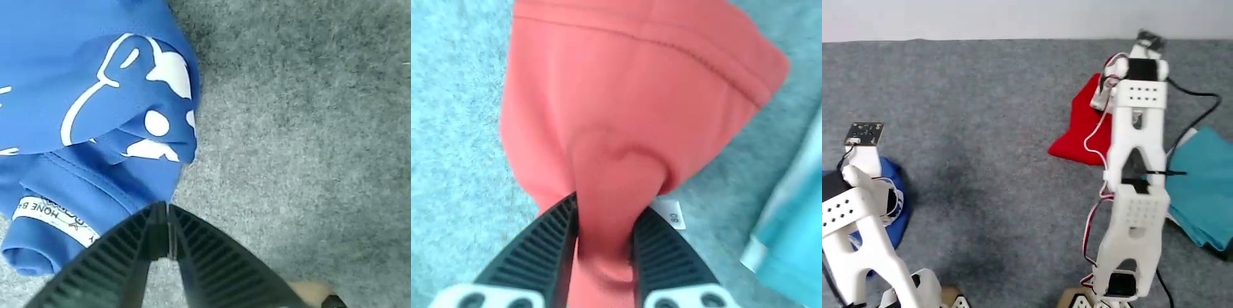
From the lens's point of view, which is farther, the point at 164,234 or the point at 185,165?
the point at 185,165

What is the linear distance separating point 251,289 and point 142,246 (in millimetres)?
35

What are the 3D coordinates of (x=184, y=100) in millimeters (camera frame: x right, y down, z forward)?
(-8, -21, 143)

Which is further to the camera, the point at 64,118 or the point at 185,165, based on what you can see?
the point at 185,165

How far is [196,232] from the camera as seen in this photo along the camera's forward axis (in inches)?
4.24

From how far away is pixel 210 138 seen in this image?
8.09 inches

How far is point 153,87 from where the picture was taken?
0.138 meters

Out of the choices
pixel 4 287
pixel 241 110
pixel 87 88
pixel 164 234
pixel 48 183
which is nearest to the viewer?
pixel 164 234

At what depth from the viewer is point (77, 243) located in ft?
0.604

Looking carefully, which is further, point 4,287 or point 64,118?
point 4,287

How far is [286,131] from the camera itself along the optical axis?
0.673 ft

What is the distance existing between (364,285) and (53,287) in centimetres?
20.7

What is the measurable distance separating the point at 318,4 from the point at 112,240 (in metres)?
0.154

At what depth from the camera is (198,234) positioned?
0.107 m

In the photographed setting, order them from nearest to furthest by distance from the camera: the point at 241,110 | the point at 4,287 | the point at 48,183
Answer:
the point at 48,183 < the point at 241,110 < the point at 4,287

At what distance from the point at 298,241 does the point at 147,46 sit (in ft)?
0.487

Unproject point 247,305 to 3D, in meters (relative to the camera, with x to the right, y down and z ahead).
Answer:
(0.009, 0.033, 0.079)

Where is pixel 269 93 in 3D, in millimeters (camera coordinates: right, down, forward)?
(35, -33, 199)

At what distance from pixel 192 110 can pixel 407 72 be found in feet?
0.407

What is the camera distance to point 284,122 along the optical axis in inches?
8.01

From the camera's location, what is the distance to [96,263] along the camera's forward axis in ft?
0.304

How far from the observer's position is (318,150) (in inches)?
8.20

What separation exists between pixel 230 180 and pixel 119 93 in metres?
0.097
